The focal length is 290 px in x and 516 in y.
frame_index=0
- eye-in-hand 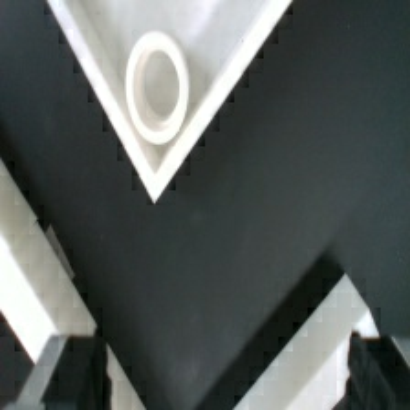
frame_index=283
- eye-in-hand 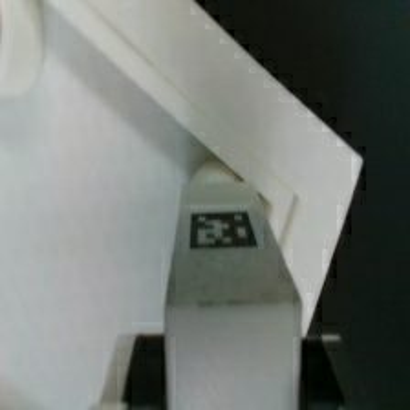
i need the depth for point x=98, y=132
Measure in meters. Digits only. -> 0.151
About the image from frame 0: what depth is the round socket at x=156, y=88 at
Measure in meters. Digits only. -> 0.177
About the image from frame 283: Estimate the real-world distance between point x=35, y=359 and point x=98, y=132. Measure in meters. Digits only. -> 0.085
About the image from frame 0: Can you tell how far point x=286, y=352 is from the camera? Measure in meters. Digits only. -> 0.202
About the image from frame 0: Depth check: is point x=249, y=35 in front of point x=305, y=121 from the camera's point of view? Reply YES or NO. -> YES
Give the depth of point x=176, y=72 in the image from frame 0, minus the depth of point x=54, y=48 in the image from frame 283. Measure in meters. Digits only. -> 0.030
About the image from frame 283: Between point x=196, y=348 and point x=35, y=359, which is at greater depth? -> point x=35, y=359
